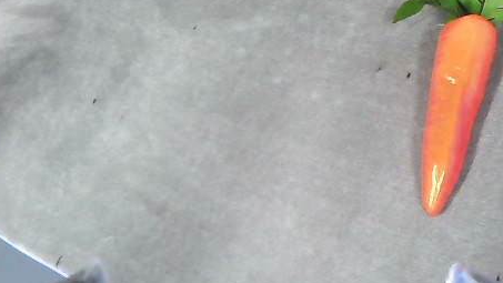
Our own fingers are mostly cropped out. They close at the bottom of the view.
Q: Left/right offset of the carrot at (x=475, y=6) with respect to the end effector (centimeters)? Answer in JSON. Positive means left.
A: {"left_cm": -13.9}
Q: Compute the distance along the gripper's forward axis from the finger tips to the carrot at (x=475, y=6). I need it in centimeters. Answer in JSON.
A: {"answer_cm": 26.1}
